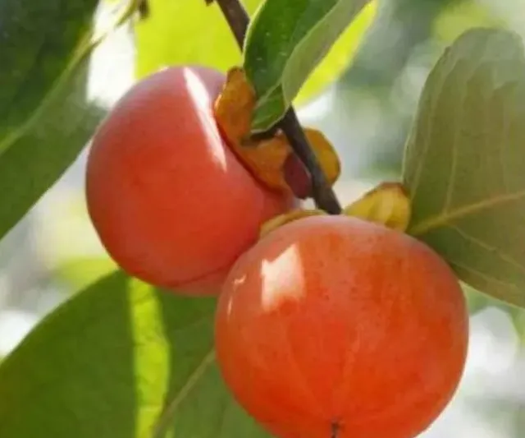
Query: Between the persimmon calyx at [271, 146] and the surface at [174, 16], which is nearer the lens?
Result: the persimmon calyx at [271, 146]
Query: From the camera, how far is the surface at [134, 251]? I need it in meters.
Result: approx. 0.642 m
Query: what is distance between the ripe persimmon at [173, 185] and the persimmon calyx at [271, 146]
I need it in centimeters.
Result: approx. 3.7 cm
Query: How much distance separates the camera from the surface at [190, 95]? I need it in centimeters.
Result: approx. 65.0 cm
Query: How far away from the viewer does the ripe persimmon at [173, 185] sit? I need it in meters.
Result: approx. 0.632 m
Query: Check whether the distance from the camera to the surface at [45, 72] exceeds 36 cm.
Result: yes
